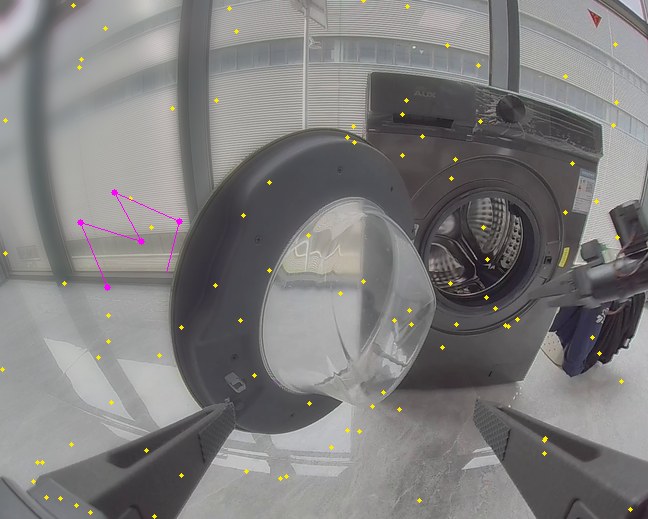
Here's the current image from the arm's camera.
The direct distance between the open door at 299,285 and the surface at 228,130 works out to 125.4 centimetres.
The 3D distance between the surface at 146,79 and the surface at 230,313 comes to 164.8 centimetres.
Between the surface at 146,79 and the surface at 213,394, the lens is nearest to the surface at 213,394.
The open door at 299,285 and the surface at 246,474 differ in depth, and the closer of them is the open door at 299,285.
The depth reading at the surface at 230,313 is 23.5 centimetres.
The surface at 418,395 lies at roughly 70.4 centimetres from the camera.
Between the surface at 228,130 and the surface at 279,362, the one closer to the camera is the surface at 279,362.
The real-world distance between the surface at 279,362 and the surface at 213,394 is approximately 8.0 centimetres.
